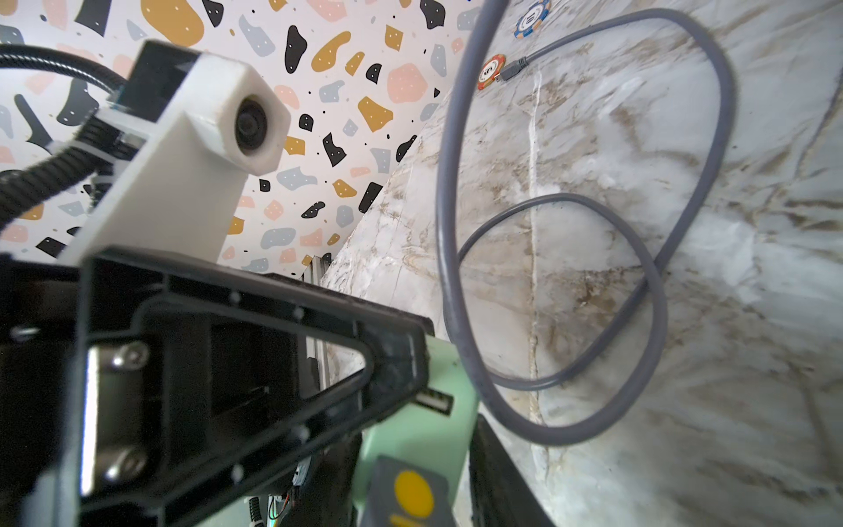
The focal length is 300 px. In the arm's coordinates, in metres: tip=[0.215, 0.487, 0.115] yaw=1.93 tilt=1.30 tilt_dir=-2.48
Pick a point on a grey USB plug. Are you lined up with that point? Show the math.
Grey USB plug: at (512, 69)
Going straight down, the gripper lands at: (553, 466)
Error right in the picture ≈ 0.062 m (measured parallel to the ground, though from here the point appears left of the landing spot)
Error up in the picture ≈ 0.305 m
Picture right, in the arm's axes = (cos(yaw), sin(yaw)) = (cos(1.93), sin(1.93)) = (-0.352, 0.936)
Picture up, in the arm's axes = (-sin(yaw), cos(yaw)) = (-0.936, -0.352)
Move = error right × picture right + error up × picture up = 0.062 × (-0.352, 0.936) + 0.305 × (-0.936, -0.352) = (-0.307, -0.049) m
Target = tip + move = (0.215, 0.487) + (-0.307, -0.049) = (-0.092, 0.438) m
Length of the move = √((-0.307)² + (-0.049)²) = 0.311 m
Lined up (within 0.02 m)? 0.311 ≥ 0.02, so no
